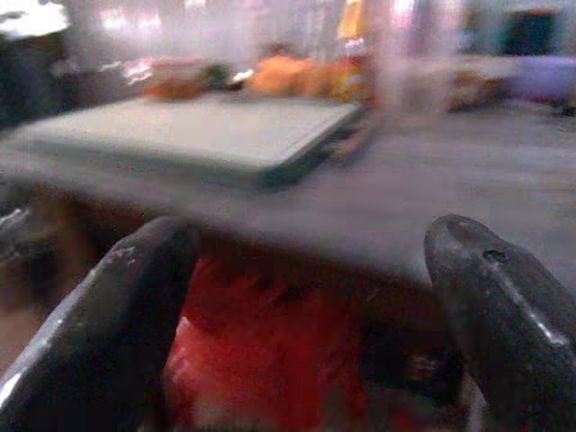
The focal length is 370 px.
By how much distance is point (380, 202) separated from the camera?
29.5cm

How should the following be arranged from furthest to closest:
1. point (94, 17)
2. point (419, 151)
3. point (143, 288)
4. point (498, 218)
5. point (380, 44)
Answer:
point (94, 17)
point (380, 44)
point (419, 151)
point (498, 218)
point (143, 288)

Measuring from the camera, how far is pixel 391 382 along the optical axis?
0.939 m

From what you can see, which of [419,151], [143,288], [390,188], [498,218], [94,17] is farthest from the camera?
[94,17]

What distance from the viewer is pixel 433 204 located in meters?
0.288

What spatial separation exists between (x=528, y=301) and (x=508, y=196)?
27.3cm

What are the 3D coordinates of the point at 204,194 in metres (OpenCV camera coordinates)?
(-0.074, -0.018, 0.315)

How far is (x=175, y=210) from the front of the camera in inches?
11.71

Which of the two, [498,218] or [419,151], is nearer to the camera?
[498,218]

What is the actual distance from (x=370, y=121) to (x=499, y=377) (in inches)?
18.43

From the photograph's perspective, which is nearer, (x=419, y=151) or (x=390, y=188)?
(x=390, y=188)

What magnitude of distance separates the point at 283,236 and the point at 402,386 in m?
0.841

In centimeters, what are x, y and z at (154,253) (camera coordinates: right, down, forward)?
(-2.7, 0.8, 7.3)

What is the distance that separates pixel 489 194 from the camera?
0.301 metres

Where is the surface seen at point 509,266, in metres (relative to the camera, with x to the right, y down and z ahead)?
(0.041, 0.010, 0.069)

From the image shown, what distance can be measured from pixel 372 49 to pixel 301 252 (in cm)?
38.6

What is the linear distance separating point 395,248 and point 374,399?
0.810 meters

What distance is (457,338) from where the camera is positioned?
3.25 inches

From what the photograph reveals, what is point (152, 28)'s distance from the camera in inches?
37.69

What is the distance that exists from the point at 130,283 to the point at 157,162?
0.304 metres

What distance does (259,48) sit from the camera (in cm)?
84.6

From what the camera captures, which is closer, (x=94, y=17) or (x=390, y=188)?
(x=390, y=188)

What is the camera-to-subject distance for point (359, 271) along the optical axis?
9.18 inches
